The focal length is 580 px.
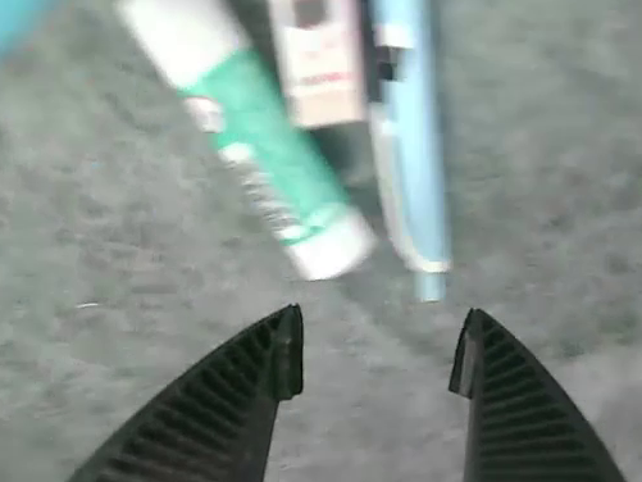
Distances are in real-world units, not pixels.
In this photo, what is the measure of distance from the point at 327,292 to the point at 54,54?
0.098 metres

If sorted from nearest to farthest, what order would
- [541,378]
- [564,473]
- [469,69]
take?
[564,473]
[541,378]
[469,69]

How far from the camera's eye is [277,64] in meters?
0.152

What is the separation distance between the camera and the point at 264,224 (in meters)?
0.168

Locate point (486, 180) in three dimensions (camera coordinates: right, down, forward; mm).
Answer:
(47, -17, 162)

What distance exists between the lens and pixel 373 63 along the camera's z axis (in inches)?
5.89

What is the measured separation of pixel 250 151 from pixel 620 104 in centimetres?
10.1

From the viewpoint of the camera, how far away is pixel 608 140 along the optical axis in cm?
15.7

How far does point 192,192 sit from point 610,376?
0.471ft

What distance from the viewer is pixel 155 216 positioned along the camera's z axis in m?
0.168

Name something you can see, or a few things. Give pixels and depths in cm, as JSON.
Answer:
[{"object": "glue stick", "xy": [253, 140], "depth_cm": 14.5}]

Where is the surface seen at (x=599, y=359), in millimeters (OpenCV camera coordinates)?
(89, 38, 182)

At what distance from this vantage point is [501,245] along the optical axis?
6.65 inches

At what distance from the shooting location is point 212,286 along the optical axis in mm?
176

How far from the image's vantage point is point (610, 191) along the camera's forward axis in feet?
0.532

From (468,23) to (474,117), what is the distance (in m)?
0.024

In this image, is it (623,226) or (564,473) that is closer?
(564,473)
